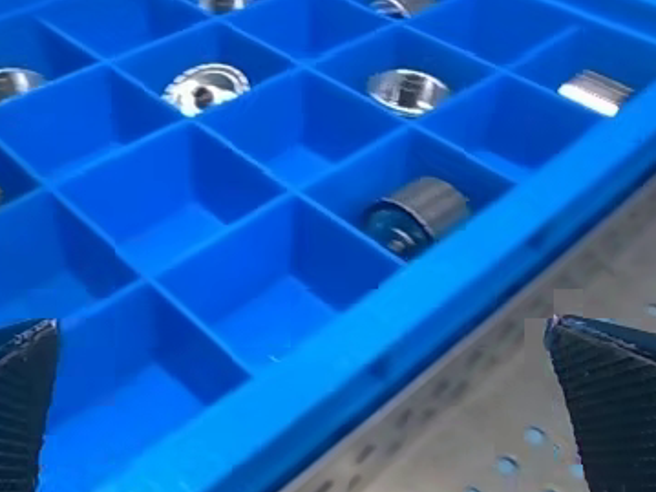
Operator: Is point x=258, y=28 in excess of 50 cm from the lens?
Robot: no
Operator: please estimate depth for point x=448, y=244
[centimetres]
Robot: 19.0
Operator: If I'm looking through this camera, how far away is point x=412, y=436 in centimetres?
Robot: 20.4
